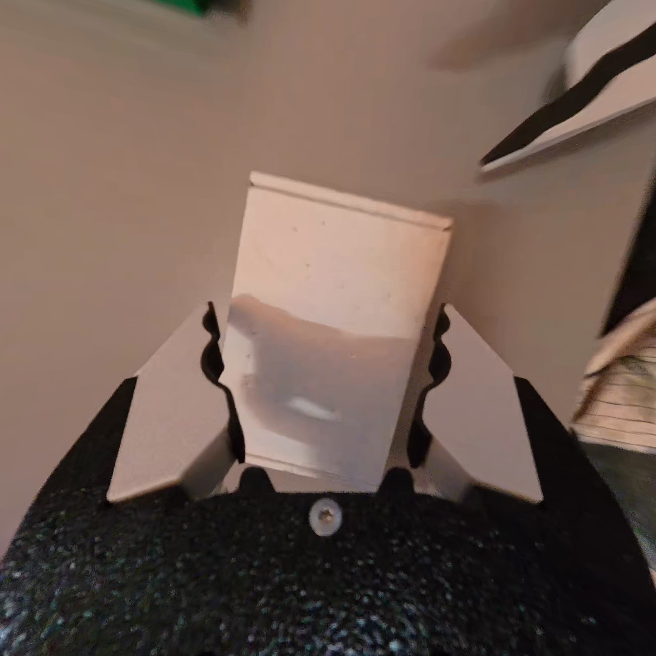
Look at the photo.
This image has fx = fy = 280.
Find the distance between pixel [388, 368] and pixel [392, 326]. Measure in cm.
2.3 cm
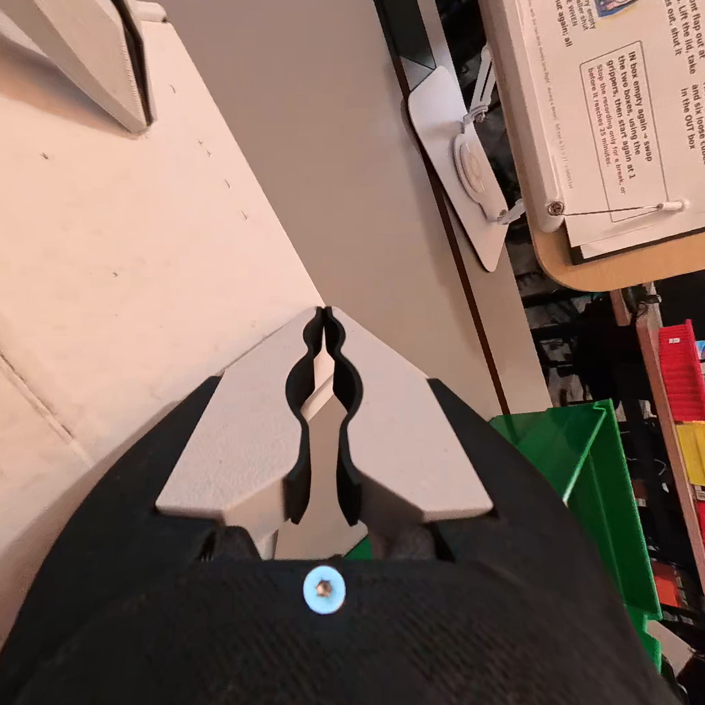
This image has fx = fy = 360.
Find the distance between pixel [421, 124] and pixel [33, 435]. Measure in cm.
41.8 cm
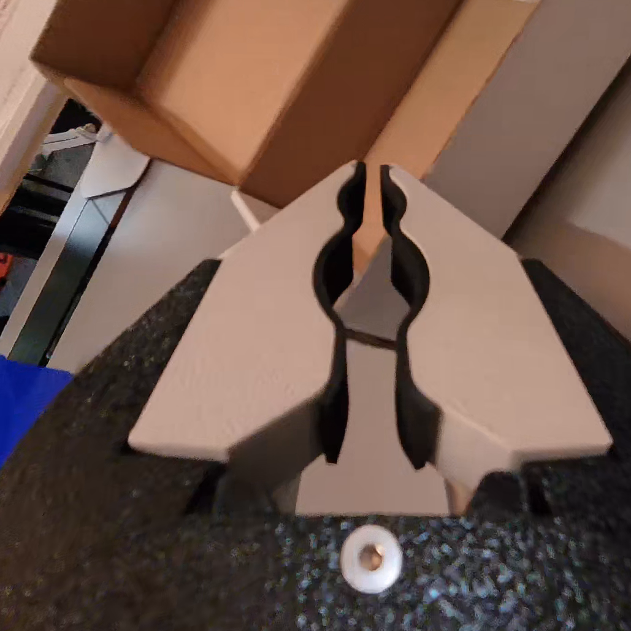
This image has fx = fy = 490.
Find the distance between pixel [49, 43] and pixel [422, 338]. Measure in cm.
25.3 cm
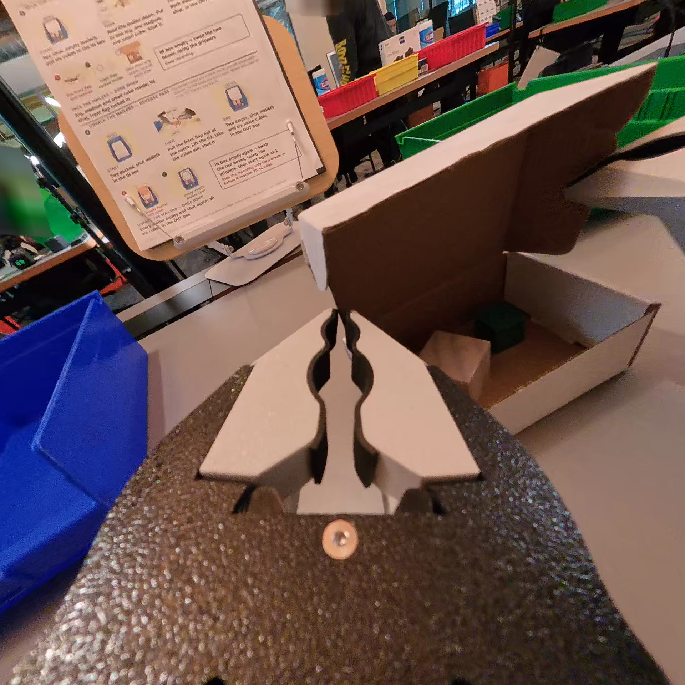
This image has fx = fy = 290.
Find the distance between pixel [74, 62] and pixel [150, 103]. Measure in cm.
9.9 cm
